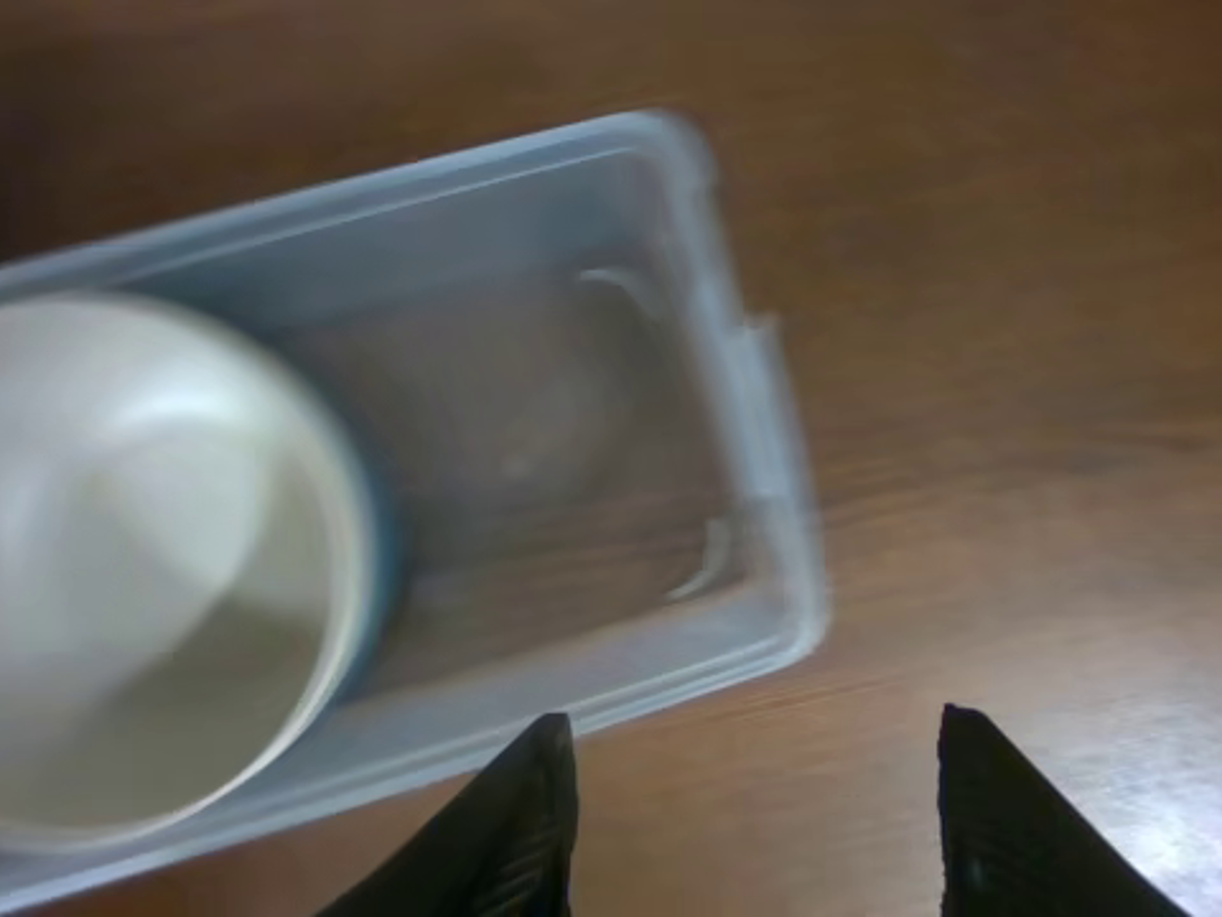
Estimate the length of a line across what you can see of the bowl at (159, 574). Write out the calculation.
Real size: about 15.8 cm
Edge pixels: (156, 301), (156, 829)
Apparent size = 829 - 301 = 528 px
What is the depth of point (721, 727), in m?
0.357
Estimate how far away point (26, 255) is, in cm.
34.3
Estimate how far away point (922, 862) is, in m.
0.361
